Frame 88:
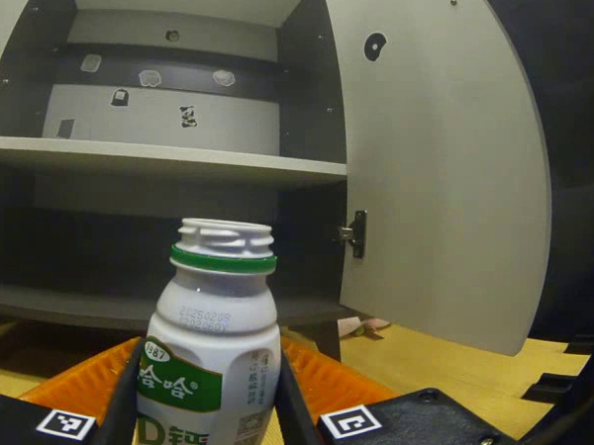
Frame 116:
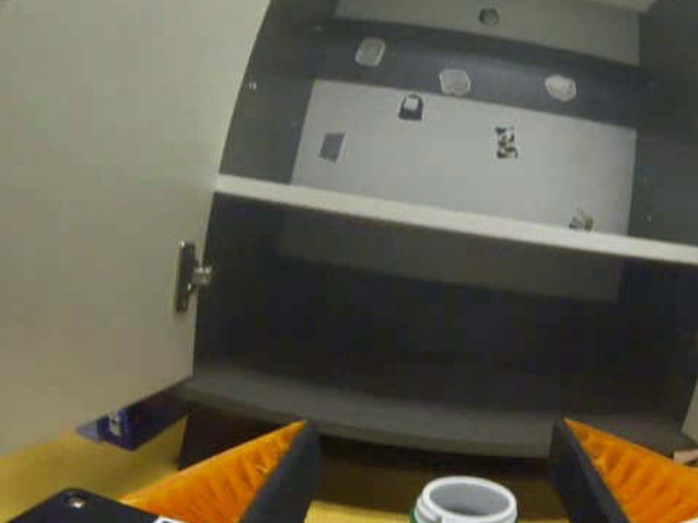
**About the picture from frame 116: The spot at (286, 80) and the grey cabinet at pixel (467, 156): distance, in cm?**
They're about 26.9cm apart.

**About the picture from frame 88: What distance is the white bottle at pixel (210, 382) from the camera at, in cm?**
9.1cm or so.

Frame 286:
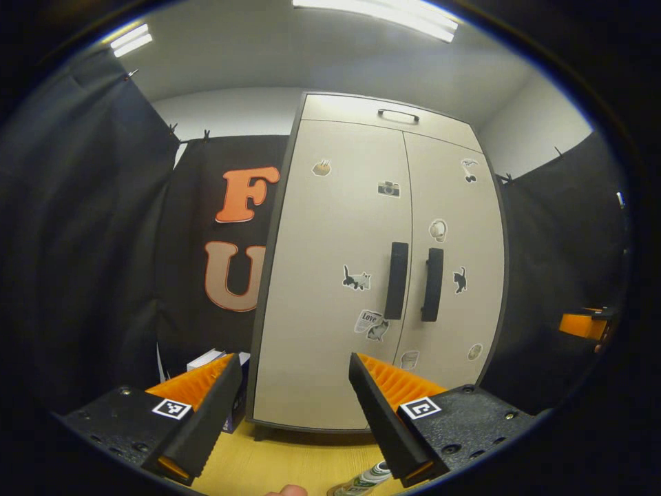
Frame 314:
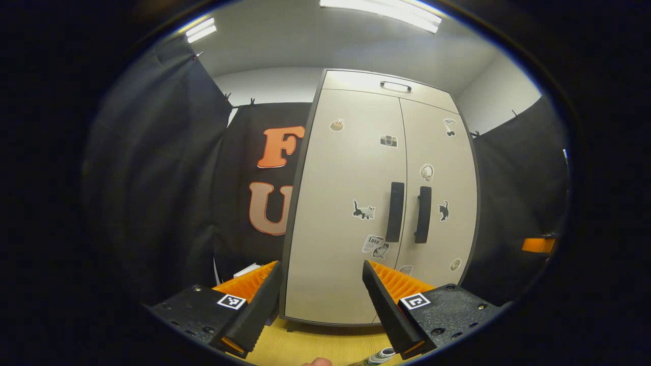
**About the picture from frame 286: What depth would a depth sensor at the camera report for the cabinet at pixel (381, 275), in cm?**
38.9cm or so.

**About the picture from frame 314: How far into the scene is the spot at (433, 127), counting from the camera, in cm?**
The depth is 38.3cm.

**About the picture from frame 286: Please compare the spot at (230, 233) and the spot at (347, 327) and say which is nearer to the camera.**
It looks like the spot at (347, 327) is nearer.

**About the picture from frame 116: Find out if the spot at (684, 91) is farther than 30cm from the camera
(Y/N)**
Y

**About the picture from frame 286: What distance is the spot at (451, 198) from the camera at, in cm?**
Depth: 42.5cm.

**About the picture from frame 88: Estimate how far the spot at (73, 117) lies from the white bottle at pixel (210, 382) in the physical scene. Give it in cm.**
My estimate is 60.3cm.

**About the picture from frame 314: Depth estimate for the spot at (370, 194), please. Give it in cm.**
The depth is 36.1cm.

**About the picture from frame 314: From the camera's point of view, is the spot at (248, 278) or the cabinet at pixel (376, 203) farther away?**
The cabinet at pixel (376, 203), it's more distant.

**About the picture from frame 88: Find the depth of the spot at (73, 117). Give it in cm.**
45.5cm or so.

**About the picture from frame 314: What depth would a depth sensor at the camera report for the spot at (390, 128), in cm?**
39.3cm.

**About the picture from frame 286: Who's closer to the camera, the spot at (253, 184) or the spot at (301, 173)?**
That's the spot at (301, 173).

